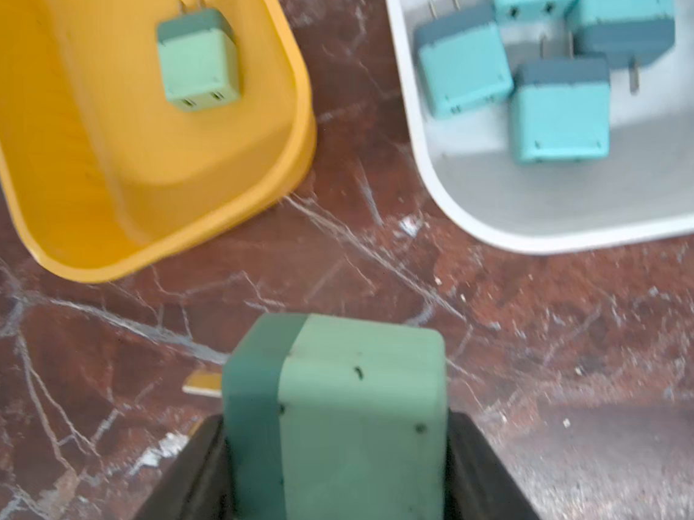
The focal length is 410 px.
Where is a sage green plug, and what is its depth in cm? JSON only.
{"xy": [194, 39], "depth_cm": 23.5}
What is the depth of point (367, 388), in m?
0.08
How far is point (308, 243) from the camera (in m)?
0.24
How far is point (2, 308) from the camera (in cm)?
27.8
